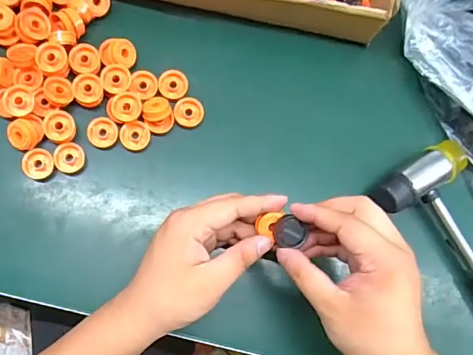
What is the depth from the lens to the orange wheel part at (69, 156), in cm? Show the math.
Edge pixels: (53, 158), (85, 158)
Actual span across the view: about 2.8 cm
Apparent span = 85 - 53 = 32 px
Focal length: about 450 px
Distance = focal length * actual span / apparent span = 450 * 2.8 / 32 = 39.4 cm
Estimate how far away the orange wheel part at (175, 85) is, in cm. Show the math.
Edge pixels: (173, 69), (173, 101)
Actual span across the view: about 2.8 cm
Apparent span = 101 - 69 = 32 px
Distance = focal length * actual span / apparent span = 450 * 2.8 / 32 = 39.4 cm
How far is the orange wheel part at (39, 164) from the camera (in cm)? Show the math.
Edge pixels: (21, 164), (54, 164)
Actual span across the view: about 2.9 cm
Apparent span = 54 - 21 = 33 px
Distance = focal length * actual span / apparent span = 450 * 2.9 / 33 = 39.5 cm
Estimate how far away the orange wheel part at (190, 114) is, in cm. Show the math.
Edge pixels: (189, 96), (189, 128)
Actual span across the view: about 2.9 cm
Apparent span = 128 - 96 = 32 px
Distance = focal length * actual span / apparent span = 450 * 2.9 / 32 = 40.8 cm
